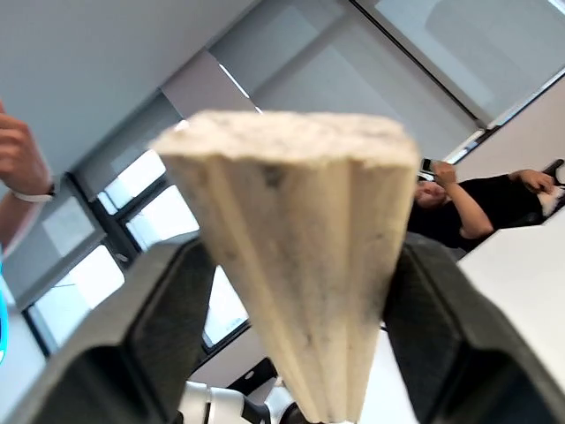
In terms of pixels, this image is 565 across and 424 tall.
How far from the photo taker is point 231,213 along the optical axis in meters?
0.062

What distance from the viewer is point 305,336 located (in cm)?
8.4

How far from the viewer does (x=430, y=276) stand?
0.062m

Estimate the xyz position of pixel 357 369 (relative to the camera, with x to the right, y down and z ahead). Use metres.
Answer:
(0.026, 0.054, 0.100)

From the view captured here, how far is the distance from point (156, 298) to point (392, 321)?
2.42 inches

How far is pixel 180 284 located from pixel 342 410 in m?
0.101

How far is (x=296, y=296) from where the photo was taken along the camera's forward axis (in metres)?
0.072

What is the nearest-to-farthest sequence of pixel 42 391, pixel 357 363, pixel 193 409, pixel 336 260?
pixel 42 391 < pixel 336 260 < pixel 357 363 < pixel 193 409

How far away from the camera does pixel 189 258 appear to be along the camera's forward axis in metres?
0.070

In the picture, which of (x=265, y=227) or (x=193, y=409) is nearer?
(x=265, y=227)

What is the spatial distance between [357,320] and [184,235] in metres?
0.057

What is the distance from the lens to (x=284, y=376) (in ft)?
0.358

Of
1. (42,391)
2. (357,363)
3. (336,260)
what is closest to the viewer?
(42,391)

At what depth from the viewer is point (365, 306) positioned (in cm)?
7.7

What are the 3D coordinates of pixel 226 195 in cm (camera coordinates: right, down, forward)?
(-1.3, -0.7, 6.0)

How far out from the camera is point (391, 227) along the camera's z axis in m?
0.061

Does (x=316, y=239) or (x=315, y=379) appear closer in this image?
(x=316, y=239)

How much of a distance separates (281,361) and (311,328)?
0.029 meters

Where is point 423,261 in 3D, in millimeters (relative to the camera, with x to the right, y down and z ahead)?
(33, 9, 66)

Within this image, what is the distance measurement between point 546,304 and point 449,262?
54.1 cm

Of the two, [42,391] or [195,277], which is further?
[195,277]

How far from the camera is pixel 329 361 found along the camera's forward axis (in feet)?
0.308

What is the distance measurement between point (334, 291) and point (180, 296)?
0.039m
